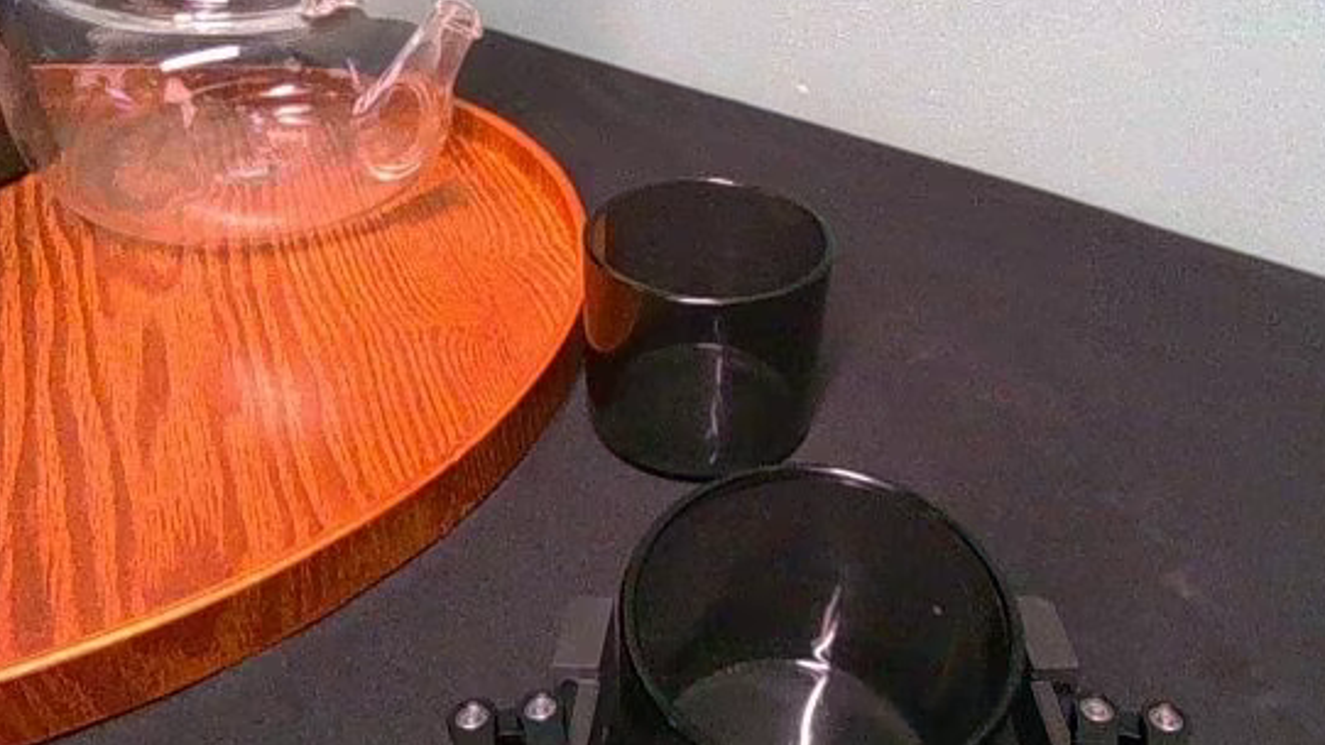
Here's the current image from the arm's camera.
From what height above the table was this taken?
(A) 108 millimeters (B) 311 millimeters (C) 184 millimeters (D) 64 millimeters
C
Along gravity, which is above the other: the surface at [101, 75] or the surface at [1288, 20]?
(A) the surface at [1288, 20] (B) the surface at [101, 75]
A
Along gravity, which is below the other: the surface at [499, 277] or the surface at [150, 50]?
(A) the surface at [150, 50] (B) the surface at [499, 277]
B
